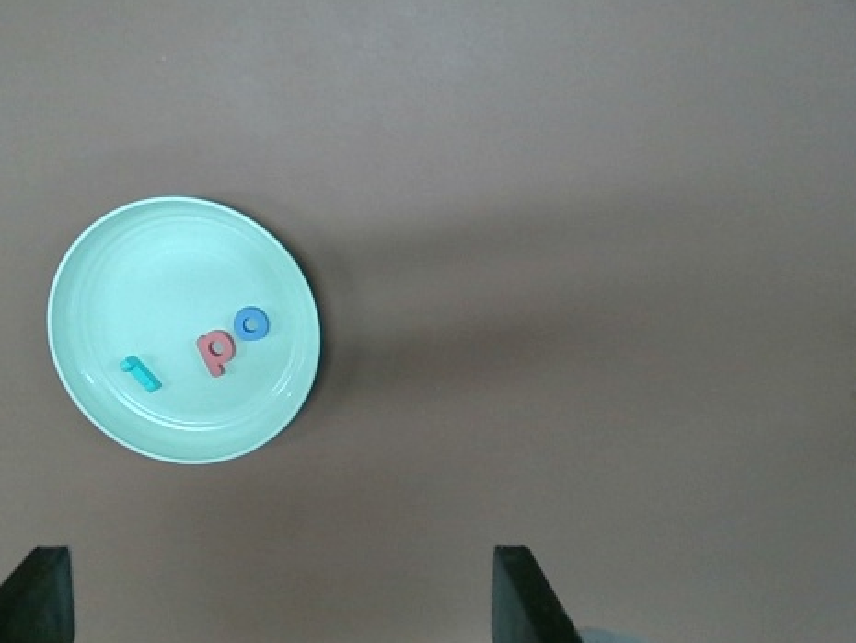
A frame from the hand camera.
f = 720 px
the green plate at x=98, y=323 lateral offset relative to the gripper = left by 6.4 inches
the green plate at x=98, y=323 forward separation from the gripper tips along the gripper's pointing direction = 14.5 inches
